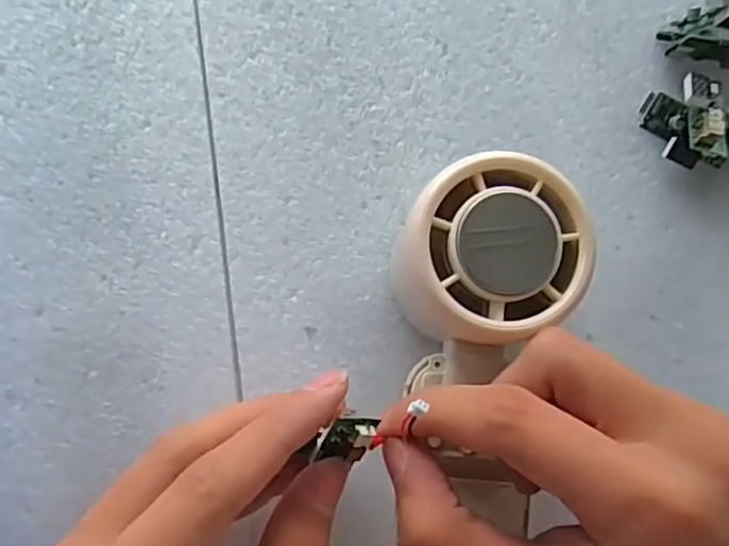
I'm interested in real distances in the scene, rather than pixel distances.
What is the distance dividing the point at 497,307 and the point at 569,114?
4.12 inches

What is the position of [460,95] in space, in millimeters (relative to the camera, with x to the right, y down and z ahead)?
(36, -66, 248)

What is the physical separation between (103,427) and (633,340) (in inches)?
7.67

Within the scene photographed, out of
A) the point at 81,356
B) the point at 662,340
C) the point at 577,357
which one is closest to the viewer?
the point at 577,357

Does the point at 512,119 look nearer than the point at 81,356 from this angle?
No

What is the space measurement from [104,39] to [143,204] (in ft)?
0.195

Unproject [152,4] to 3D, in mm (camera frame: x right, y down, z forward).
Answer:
(-74, -94, 237)

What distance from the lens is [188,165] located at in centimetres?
23.1

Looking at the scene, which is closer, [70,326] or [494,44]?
[70,326]

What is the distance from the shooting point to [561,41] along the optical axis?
256 millimetres

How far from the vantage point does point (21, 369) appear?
215 mm

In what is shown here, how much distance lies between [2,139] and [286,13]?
0.107 m

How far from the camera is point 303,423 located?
17.1 centimetres

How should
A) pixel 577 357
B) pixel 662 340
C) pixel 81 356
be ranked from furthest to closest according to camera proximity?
pixel 662 340
pixel 81 356
pixel 577 357

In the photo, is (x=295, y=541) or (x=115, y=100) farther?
(x=115, y=100)

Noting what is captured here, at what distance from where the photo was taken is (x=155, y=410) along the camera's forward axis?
219 mm

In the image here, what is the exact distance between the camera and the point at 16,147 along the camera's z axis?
0.225 meters

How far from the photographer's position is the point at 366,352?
23.0cm

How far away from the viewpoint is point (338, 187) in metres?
0.237

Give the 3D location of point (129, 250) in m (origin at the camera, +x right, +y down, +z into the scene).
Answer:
(-0.081, -0.007, 0.226)

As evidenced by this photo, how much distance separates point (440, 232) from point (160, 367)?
108 mm

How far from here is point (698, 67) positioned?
0.877 feet

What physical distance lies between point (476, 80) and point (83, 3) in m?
0.142
